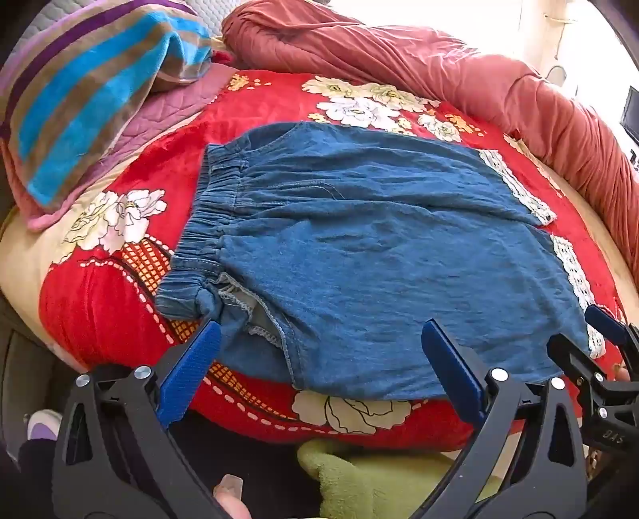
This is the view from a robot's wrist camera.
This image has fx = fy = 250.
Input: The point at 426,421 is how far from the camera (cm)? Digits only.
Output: 13.6
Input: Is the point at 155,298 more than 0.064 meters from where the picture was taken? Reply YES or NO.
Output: YES
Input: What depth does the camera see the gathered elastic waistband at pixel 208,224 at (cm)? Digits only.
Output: 17.9
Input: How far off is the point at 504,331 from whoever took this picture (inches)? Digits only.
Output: 6.1
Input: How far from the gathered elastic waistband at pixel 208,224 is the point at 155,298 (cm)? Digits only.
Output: 7.1
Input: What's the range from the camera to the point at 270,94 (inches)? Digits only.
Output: 17.2
